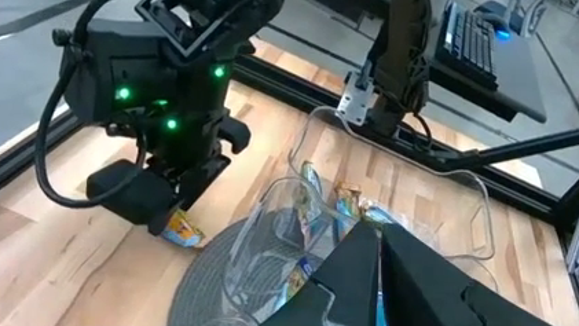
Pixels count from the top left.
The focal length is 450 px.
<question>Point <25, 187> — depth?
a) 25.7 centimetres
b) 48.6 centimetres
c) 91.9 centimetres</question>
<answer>b</answer>
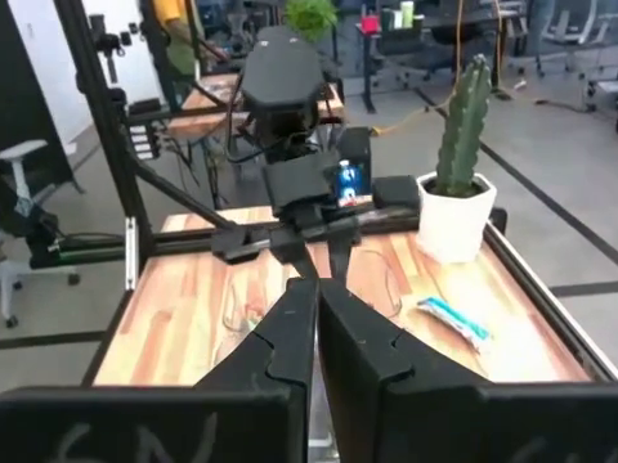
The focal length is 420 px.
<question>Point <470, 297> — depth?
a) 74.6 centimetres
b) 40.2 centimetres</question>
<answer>a</answer>
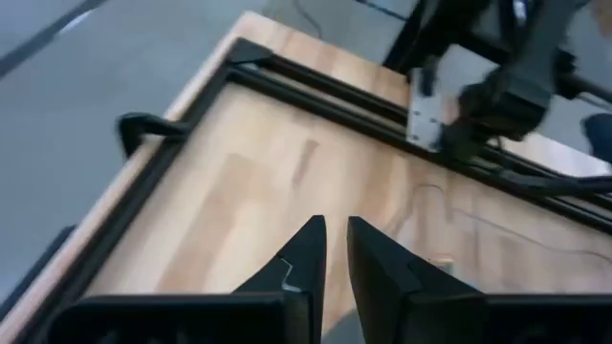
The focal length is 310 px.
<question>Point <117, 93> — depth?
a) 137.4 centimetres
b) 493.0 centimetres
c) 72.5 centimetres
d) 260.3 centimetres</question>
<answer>a</answer>
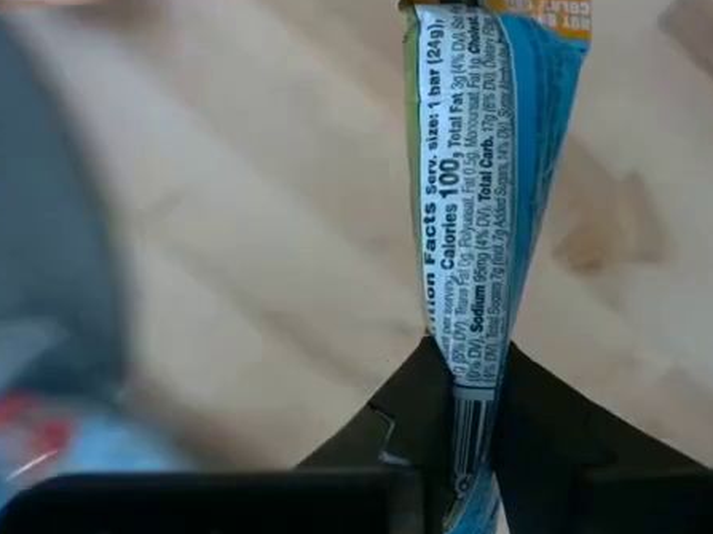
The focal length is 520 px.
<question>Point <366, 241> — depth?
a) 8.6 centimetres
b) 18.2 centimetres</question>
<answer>b</answer>
